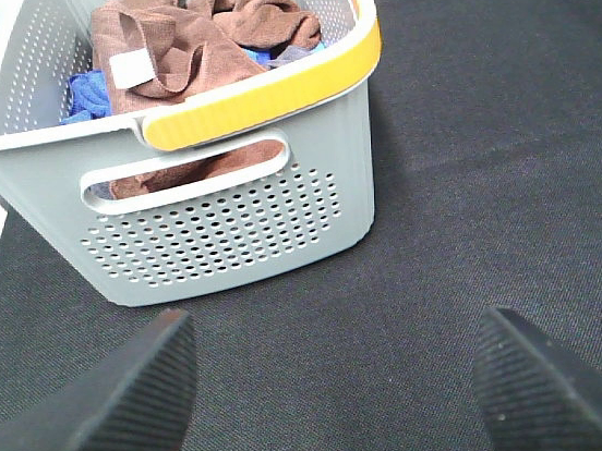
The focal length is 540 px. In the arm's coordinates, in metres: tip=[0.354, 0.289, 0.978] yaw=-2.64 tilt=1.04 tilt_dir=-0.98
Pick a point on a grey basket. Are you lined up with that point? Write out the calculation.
Grey basket: pixel (227, 223)
Spot straight below the gripper: below the picture
Offset right in the picture ≈ -0.092 m
Offset up in the picture ≈ 0.161 m
Picture right, in the arm's axes = (cos(yaw), sin(yaw)) = (cos(-2.64), sin(-2.64)) = (-0.877, -0.481)
Picture up, in the arm's axes = (-sin(yaw), cos(yaw)) = (0.481, -0.877)
Move = offset right × picture right + offset up × picture up = -0.092 × (-0.877, -0.481) + 0.161 × (0.481, -0.877) = (0.158, -0.097) m
Target = tip + move = (0.354, 0.289) + (0.158, -0.097) = (0.512, 0.192) m
Length of the move = √(0.158² + (-0.097)²) = 0.185 m
Lined up (within 0.02 m)? 0.185 ≥ 0.02, so no
